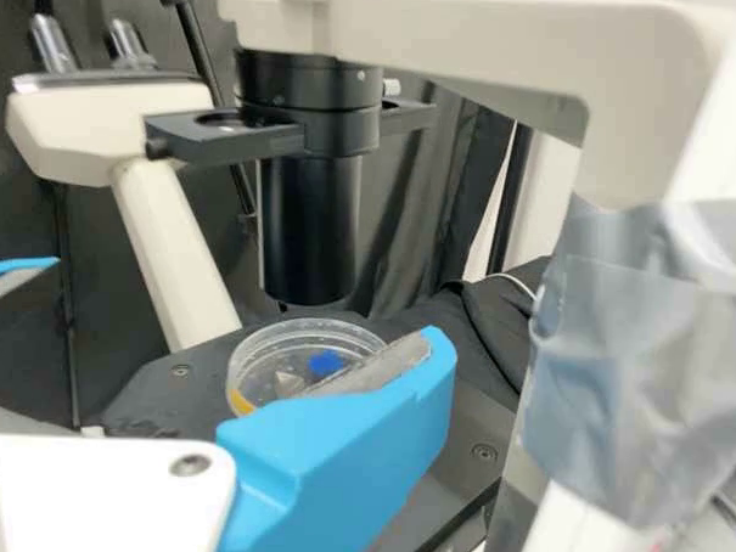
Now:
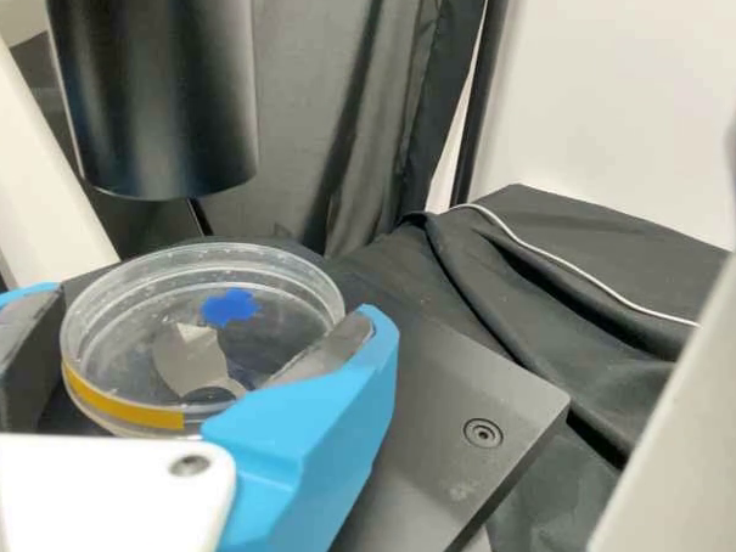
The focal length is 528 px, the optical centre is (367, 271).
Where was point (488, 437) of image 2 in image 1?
[487, 455]
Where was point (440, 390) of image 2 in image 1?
[458, 425]
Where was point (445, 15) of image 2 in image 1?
[484, 111]
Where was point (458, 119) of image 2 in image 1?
[495, 195]
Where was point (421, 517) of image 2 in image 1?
[441, 498]
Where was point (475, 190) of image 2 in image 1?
[510, 258]
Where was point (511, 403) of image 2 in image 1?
[505, 435]
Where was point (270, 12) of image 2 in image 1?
hidden
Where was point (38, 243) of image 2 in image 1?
[193, 312]
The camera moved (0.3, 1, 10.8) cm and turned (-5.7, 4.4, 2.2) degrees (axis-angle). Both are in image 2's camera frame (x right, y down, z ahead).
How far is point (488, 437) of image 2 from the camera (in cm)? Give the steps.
Same point in image 1: (487, 455)
Lens distortion: small
Without the rotation = (487, 455) rotated by (5.7, -4.4, -2.2) degrees = (448, 392)
Parallax in y = 392 - 437 = -45 px
Pixels from centre = 392 - 271 = 121 px
Depth = (focal length · move down - pixels from centre · move ahead) / parallax = (528 · 1 - 121 · 10.8) / (-45) = (528 - 1306.8) / (-45) = -778.8 / (-45) = 17.3 cm
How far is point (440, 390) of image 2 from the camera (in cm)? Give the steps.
Same point in image 1: (458, 425)
Lens distortion: small
Without the rotation = (458, 425) rotated by (5.7, -4.4, -2.2) degrees = (420, 365)
Parallax in y = 365 - 390 = -25 px
Pixels from centre = 365 - 271 = 94 px
Depth = (focal length · move down - pixels from centre · move ahead) / parallax = (528 · 1 - 94 · 10.8) / (-25) = (528 - 1015.2) / (-25) = -487.2 / (-25) = 19.5 cm
